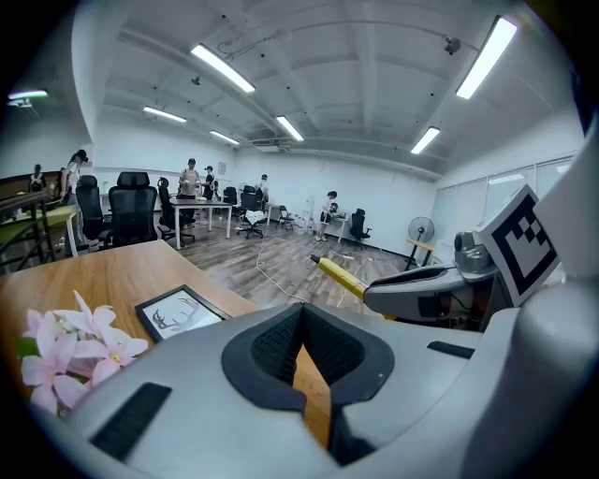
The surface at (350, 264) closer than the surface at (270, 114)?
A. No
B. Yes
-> B
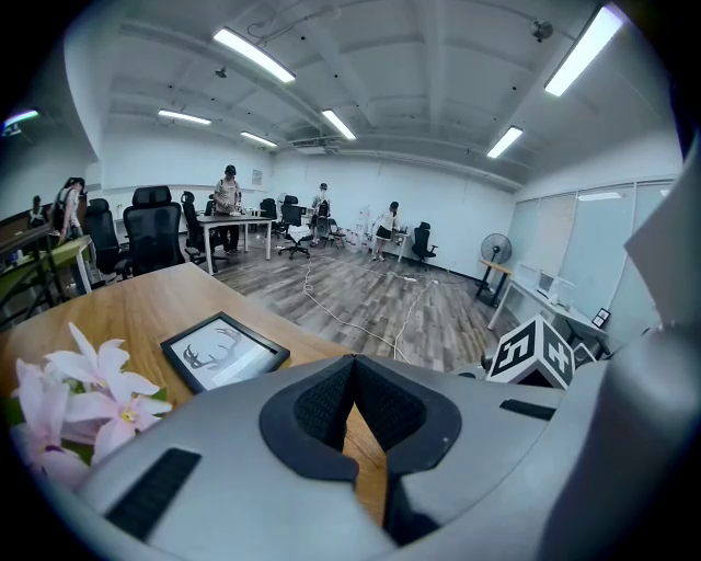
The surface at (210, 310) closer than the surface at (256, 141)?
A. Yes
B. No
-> A
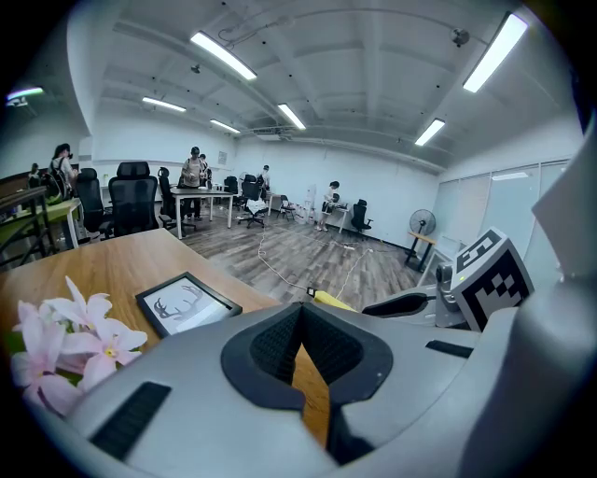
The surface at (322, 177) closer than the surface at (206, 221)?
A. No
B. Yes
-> A
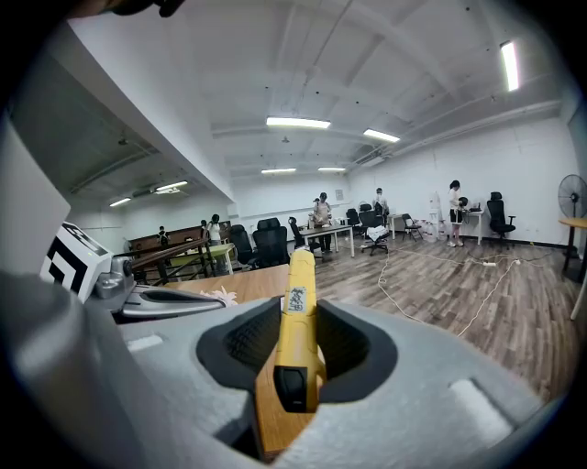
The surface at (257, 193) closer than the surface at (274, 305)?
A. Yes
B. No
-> B
